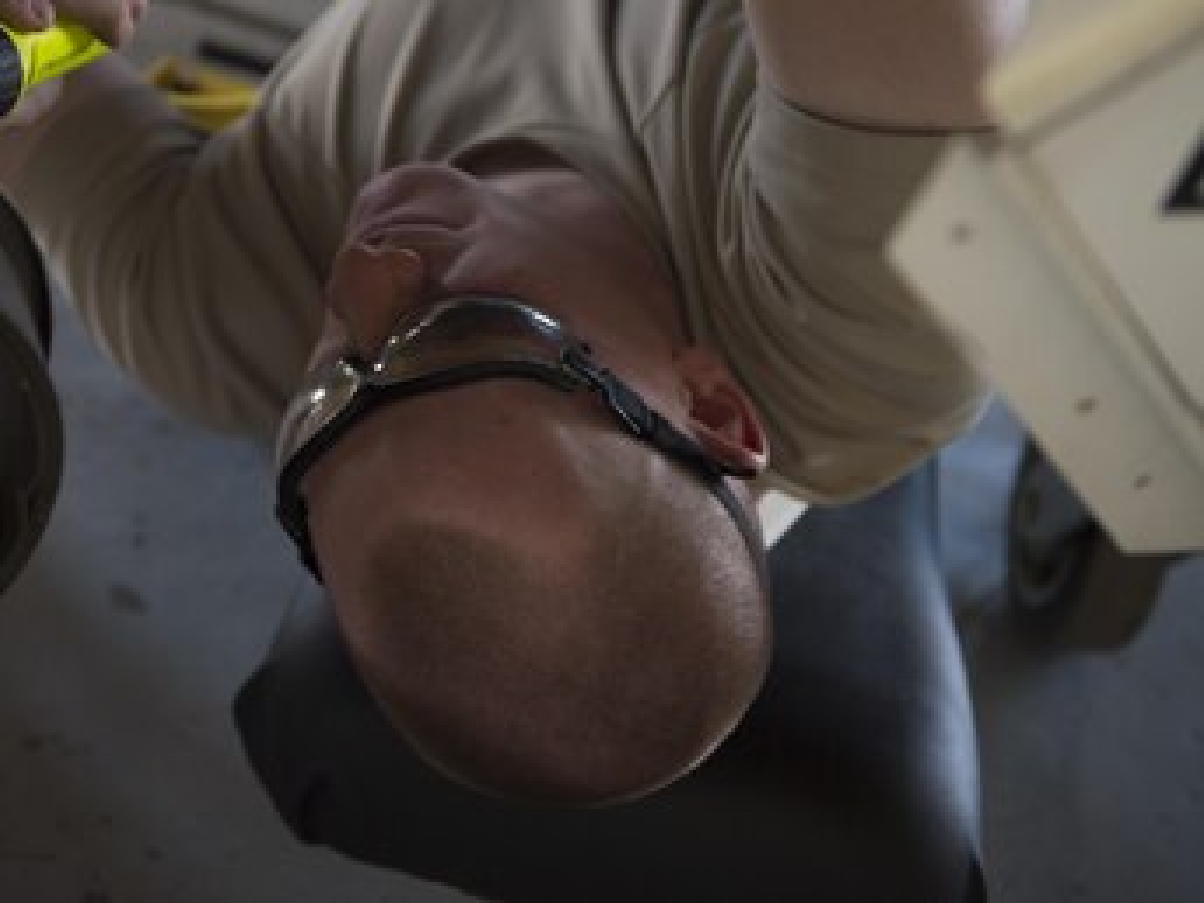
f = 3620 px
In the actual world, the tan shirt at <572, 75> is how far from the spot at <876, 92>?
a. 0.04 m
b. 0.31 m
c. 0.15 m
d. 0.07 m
b. 0.31 m

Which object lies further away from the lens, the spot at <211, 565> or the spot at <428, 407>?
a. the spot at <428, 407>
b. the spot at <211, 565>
b. the spot at <211, 565>

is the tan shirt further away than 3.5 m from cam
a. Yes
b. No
b. No

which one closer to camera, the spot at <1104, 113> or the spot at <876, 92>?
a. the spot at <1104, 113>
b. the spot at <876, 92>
a. the spot at <1104, 113>

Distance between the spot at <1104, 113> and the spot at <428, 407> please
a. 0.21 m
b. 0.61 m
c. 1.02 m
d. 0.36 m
b. 0.61 m

